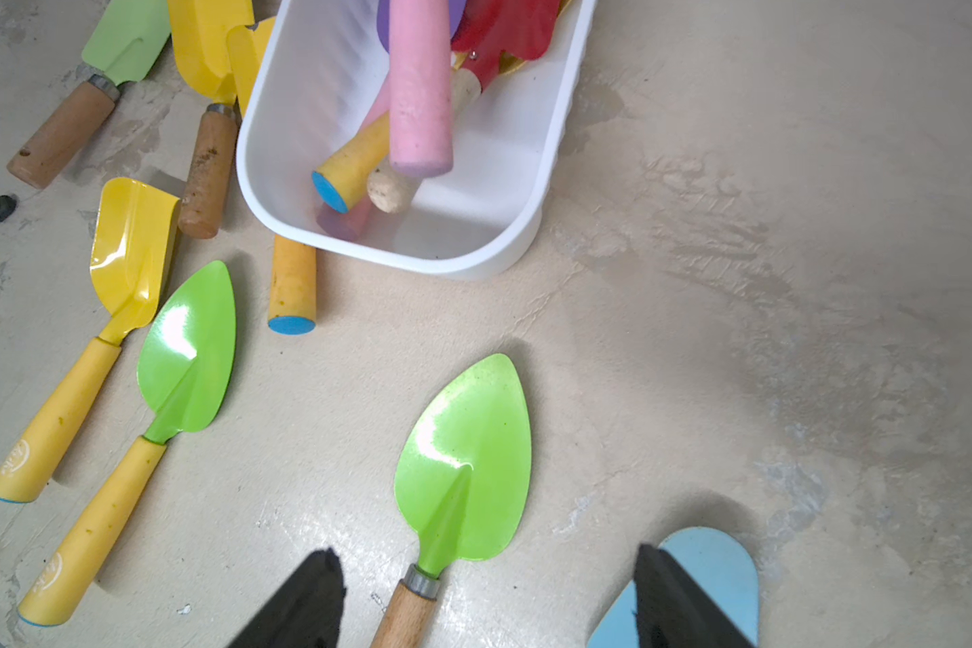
The box at (406, 261) stays where it is. Does the green wooden-handled shovel at (464, 454) need to move up or down in the image to get there?
A) down
B) up
=> B
With the green wooden-handled shovel at (464, 454) held fixed, is a leftward move what the gripper needs to line up with it?
A) Yes
B) No
=> A
Would a rightward motion of the gripper carry it toward the box at (406, 261)?
A) No
B) Yes
=> A
